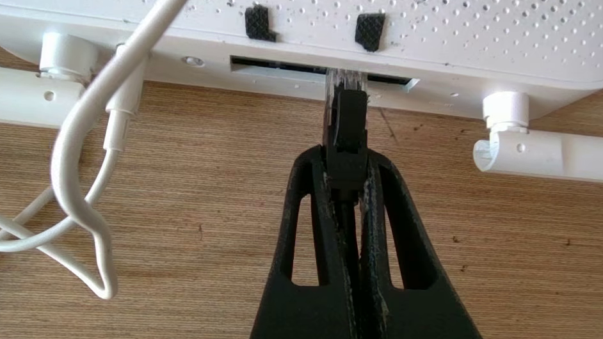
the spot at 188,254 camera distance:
0.139 m
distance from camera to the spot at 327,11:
0.120 m
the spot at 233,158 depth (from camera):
0.147 m
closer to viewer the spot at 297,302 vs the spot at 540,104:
the spot at 297,302
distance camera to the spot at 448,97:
0.143 m
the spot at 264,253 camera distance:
0.142 m
